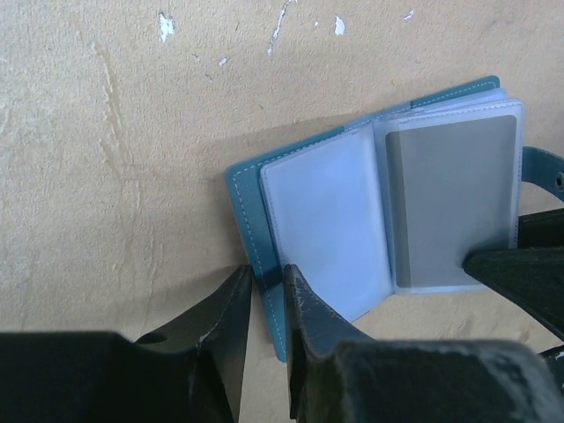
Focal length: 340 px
Input: Is the surface at <448, 207> more in the foreground than the surface at <92, 70>?
a: Yes b: No
Output: b
Input: So how far away from us is the surface at <40, 17> in this picture?
a: 7.4 inches b: 4.3 inches
Output: b
Input: What's the as-the-crow-flies distance from the surface at <389, 92> to the surface at <92, 70>?
a: 8.0 inches b: 4.9 inches
Output: b
Input: Between the surface at <466, 117> and the surface at <210, 259>, what's the distance?
a: 5.1 inches b: 3.6 inches
Output: a
Input: Kindly provide the distance between the surface at <40, 17> and the surface at <419, 126>.
a: 11.5 inches b: 5.8 inches
Output: b
Input: If I'm looking through this camera, how far away is the surface at <210, 259>?
a: 2.9 inches b: 12.5 inches c: 6.0 inches
Output: c
Input: What's the camera's distance to the surface at <389, 92>?
a: 19.5 inches b: 6.4 inches c: 11.2 inches d: 34.1 inches
Output: b
